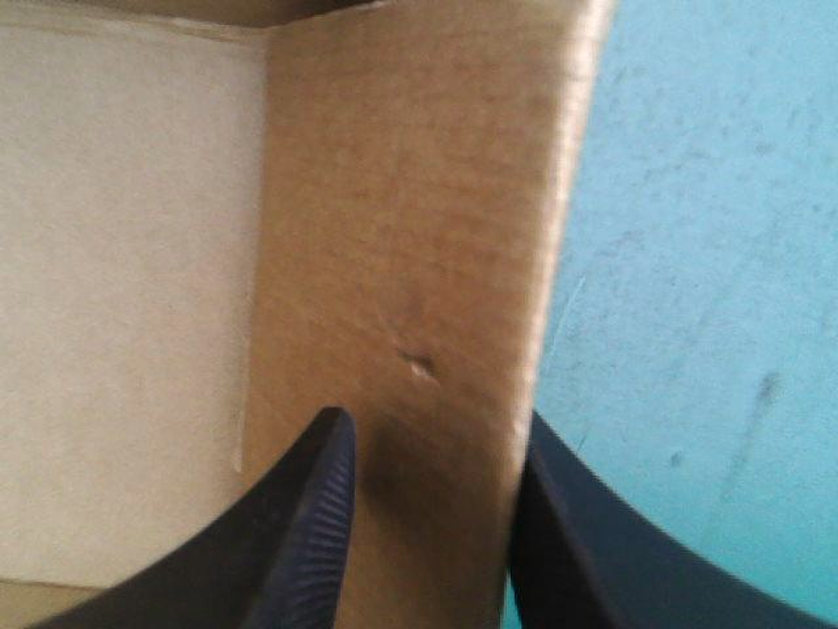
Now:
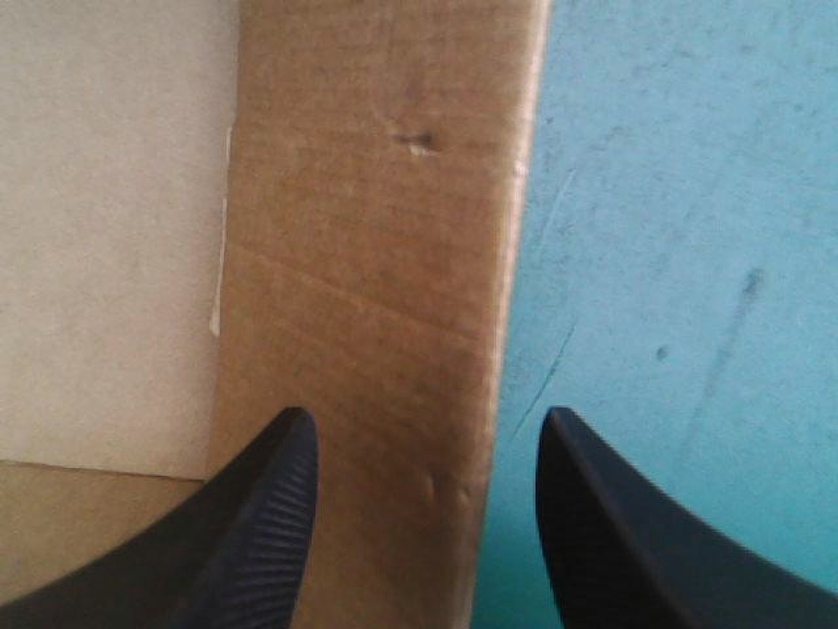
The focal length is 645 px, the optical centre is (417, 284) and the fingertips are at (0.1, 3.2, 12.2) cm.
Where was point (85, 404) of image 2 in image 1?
[94, 524]
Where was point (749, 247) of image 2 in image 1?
[765, 351]
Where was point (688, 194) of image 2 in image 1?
[701, 299]
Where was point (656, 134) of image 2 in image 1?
[668, 238]
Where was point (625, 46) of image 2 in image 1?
[636, 149]
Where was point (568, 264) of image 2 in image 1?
[580, 370]
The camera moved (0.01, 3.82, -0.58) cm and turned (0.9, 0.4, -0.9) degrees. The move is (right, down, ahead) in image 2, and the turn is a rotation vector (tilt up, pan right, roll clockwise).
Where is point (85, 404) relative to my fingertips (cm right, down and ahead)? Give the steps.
Same point in image 1: (94, 524)
Lens distortion: small
Without the rotation = (94, 524) rotated by (-0.9, -0.4, 0.9) degrees = (83, 531)
Parallax in y = 531 - 404 = 127 px
Pixels from centre = 531 - 284 = 247 px
Depth = (focal length * move down - pixels from centre * move ahead) / parallax = (645 * 3.82 - 247 * (-0.58)) / 127 = (2463.9 - (-143.26)) / 127 = 2607.16 / 127 = 20.5 cm
Right of the camera ≈ -10.4 cm
Down from the camera ≈ 3.8 cm
Offset = (right, down, depth) - fingertips = (-10.4, 3.8, 20.5) - (0.1, 3.2, 12.2) = (-10.5, 0.6, 8.3) cm
Would closing now pinch that exact spot? no
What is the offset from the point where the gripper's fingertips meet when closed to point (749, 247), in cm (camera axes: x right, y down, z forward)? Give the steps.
Same point in image 1: (765, 351)
Lens distortion: small
Without the rotation = (765, 351) rotated by (-0.9, -0.4, 0.9) degrees = (759, 366)
Parallax in y = 366 - 247 = 119 px
Pixels from centre = 366 - 284 = 82 px
Depth = (focal length * move down - pixels from centre * move ahead) / parallax = (645 * 3.82 - 82 * (-0.58)) / 119 = (2463.9 - (-47.56)) / 119 = 2511.46 / 119 = 21.1 cm
Right of the camera ≈ 10.7 cm
Down from the camera ≈ -1.2 cm
Offset = (right, down, depth) - fingertips = (10.7, -1.2, 21.1) - (0.1, 3.2, 12.2) = (10.6, -4.4, 8.9) cm
Would closing now pinch that exact spot? no
